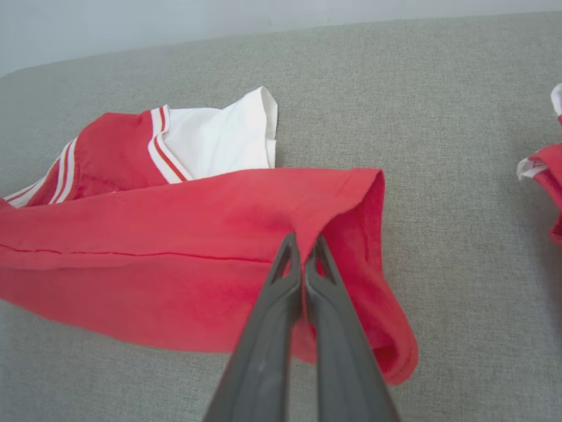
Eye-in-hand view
Query: How far from the spot at pixel (13, 259) is the red fabric located at (173, 234)? (Unit: centimeters) A rough figure will do.
Result: 11 cm
Query: How do the spot at pixel (13, 259) and the spot at pixel (284, 34) compare, which is closer to the camera?
Result: the spot at pixel (13, 259)
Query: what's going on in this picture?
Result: a dark two-fingered gripper is at a piece of red cloth on a grey surface, with a red and white striped-trim garment behind it and more red and white cloth at the right edge.
Query: The spot at pixel (60, 66) closer than the red fabric located at (173, 234)? (Y/N)
Result: N
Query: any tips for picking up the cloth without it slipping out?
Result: pinch a thick fold and lift slowly
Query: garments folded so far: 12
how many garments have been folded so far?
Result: 12 garments
Query: Looking at this photo, what's the depth of the spot at pixel (163, 140)? (Unit: centimeters) A rough figure will do.
Result: 26 cm
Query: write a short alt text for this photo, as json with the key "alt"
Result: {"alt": "gripper fingers pinching a piece of red cloth on a grey surface"}
